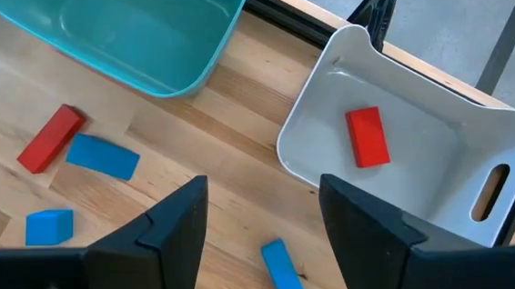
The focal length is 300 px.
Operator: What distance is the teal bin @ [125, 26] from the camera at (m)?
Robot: 0.328 m
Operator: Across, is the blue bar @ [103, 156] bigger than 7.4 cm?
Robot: no
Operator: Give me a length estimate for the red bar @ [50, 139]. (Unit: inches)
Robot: 3.1 in
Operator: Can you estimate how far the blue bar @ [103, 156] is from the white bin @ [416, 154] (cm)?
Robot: 33.6 cm
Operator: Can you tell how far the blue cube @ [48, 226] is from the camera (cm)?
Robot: 28.6 cm
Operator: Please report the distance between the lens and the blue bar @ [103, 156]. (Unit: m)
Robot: 0.306 m
